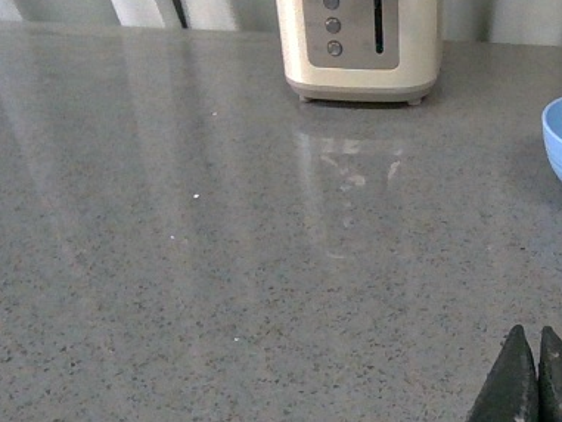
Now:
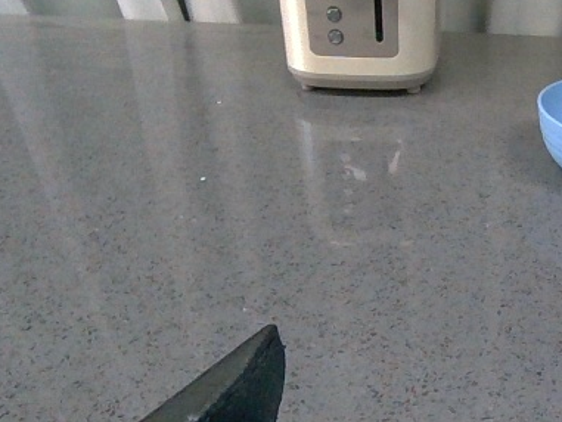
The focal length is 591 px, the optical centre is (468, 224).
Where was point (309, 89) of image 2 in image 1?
[307, 101]
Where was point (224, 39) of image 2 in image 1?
[222, 47]
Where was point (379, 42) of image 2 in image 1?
[379, 53]
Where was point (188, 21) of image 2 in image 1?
[185, 28]
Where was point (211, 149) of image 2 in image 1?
[206, 165]
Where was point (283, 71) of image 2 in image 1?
[281, 82]
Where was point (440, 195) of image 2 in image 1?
[441, 215]
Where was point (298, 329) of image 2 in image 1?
[292, 362]
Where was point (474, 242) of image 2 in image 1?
[475, 266]
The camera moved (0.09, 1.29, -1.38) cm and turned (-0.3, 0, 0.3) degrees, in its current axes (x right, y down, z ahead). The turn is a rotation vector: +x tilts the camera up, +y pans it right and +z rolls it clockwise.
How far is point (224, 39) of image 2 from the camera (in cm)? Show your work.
Same point in image 1: (222, 47)
Lens distortion: small
Corrected for the turn = (222, 47) rotated by (0.3, 0, -0.3) degrees = (221, 45)
Shift in y = 45 − 39 = 6 px, too small to triangulate
Depth ≈ 74.4 cm
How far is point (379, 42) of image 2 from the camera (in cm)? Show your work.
Same point in image 1: (379, 53)
Lens distortion: small
Corrected for the turn = (379, 53) rotated by (0.3, 0, -0.3) degrees = (378, 50)
Shift in y = 50 − 42 = 8 px, too small to triangulate
Depth ≈ 55.2 cm
